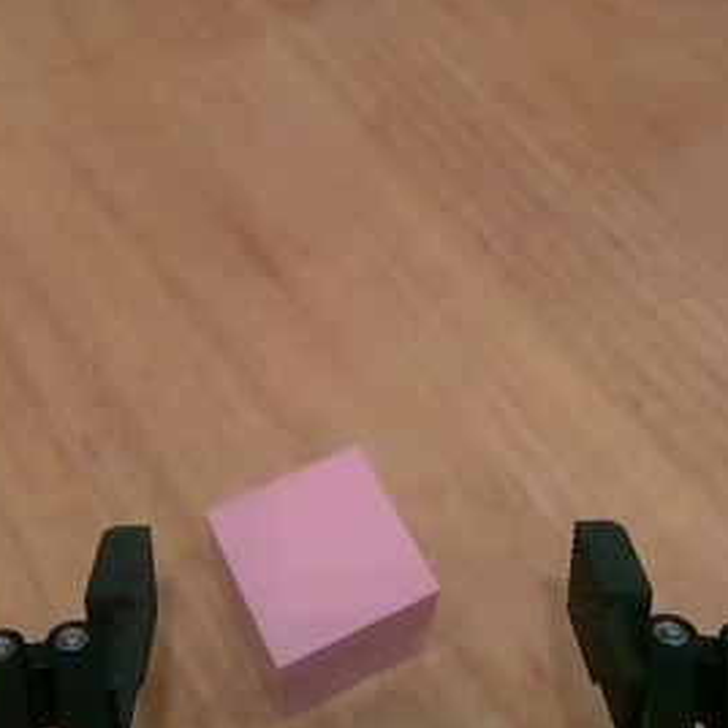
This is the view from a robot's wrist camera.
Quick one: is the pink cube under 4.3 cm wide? Yes.
